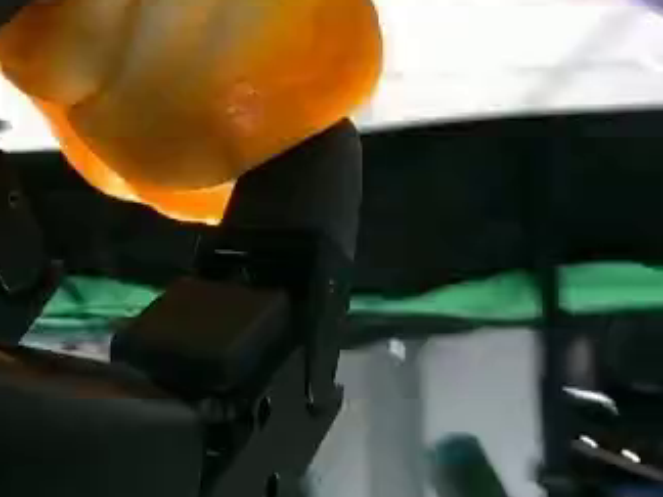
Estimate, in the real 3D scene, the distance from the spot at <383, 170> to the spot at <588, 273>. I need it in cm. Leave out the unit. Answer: 22
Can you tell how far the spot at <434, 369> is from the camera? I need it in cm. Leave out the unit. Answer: 179
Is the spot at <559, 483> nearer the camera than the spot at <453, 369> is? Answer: yes
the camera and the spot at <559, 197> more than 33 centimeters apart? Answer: yes
